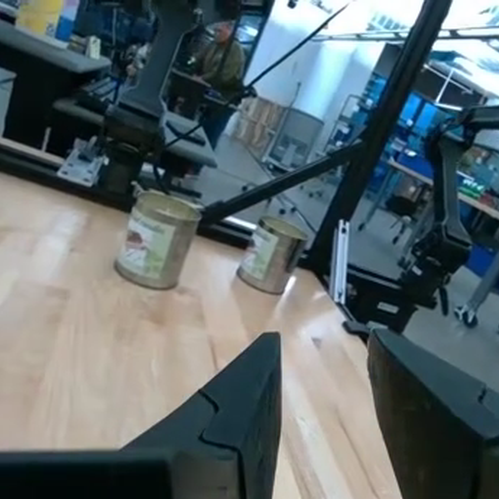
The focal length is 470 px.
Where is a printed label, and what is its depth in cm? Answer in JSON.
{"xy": [148, 245], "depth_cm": 50.9}
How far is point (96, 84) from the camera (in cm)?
109.0
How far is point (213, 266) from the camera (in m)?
0.67
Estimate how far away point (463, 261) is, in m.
0.90
